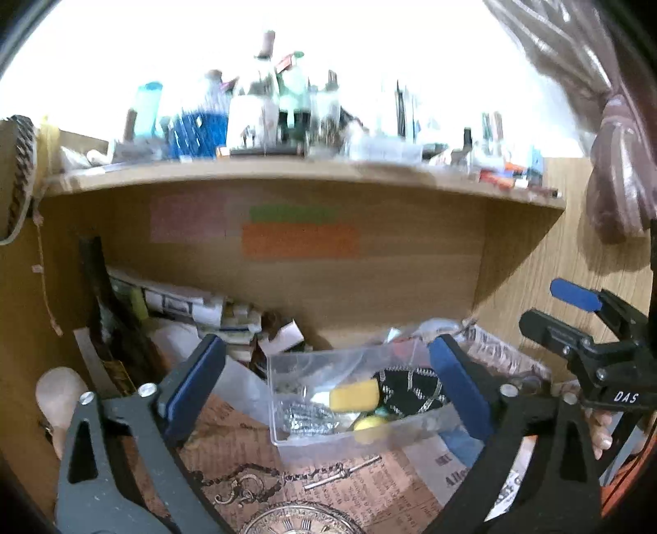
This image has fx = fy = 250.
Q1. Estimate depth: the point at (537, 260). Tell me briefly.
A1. Looks like 0.360 meters.

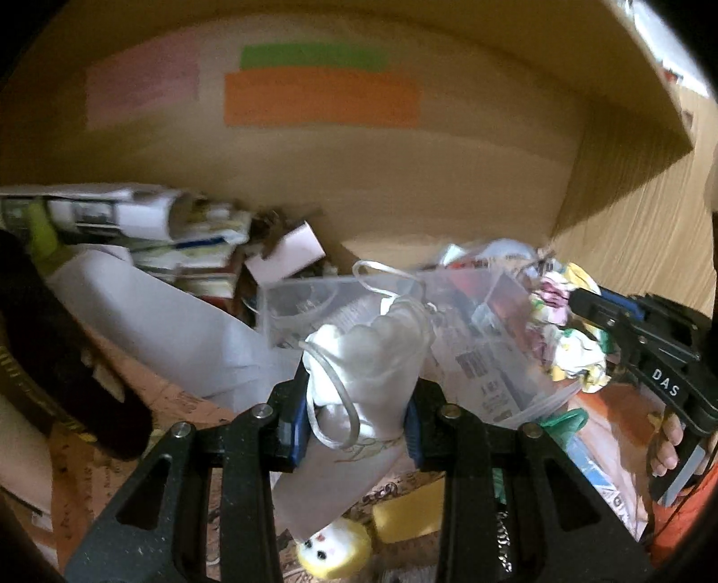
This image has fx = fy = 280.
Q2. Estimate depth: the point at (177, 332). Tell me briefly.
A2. Looks like 0.179 meters.

